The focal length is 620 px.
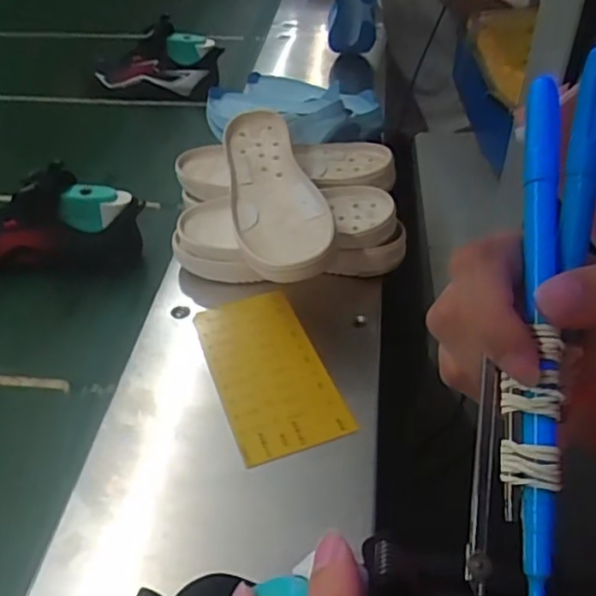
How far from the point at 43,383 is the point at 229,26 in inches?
46.36

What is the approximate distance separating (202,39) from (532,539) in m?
0.962

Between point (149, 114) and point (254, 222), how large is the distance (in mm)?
533

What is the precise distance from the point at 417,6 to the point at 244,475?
83.6 cm

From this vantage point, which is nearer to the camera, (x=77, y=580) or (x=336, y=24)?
(x=77, y=580)

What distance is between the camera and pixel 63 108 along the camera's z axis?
3.467 ft

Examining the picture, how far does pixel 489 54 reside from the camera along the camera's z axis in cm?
84.1

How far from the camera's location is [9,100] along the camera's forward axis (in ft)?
3.436

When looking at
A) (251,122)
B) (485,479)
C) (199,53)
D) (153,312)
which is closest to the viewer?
(485,479)

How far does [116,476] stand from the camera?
19.21 inches

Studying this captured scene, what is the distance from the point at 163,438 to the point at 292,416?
10.9 centimetres

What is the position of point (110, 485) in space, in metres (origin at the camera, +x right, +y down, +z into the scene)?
(-0.147, 0.146, 0.483)

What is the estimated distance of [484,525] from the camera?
0.185m

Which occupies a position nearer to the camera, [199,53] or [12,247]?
[12,247]

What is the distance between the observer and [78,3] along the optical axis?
135.5 centimetres

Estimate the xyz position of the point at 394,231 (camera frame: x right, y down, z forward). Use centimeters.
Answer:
(9.9, -6.8, 63.1)

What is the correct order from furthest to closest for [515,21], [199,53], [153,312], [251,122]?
[199,53] > [515,21] > [251,122] > [153,312]

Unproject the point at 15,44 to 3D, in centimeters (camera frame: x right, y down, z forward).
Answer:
(-53.9, -48.5, 118.4)

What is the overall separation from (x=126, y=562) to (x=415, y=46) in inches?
37.57

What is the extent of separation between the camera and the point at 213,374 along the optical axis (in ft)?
1.832

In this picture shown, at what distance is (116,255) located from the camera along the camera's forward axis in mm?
707

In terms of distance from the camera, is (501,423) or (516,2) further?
(516,2)

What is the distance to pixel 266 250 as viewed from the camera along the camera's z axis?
0.587 meters
